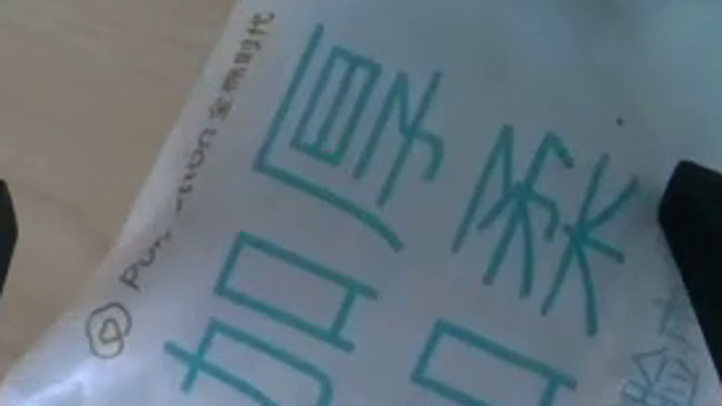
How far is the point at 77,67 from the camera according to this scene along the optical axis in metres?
0.175

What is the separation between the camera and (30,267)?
16.8 centimetres

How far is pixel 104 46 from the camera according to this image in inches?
6.92

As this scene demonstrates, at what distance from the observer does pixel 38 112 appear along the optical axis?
0.173 meters

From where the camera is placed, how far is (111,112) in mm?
173

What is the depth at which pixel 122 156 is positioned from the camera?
171 millimetres

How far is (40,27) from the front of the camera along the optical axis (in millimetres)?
177

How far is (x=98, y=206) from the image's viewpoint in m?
0.169

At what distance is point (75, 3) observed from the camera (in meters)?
0.178
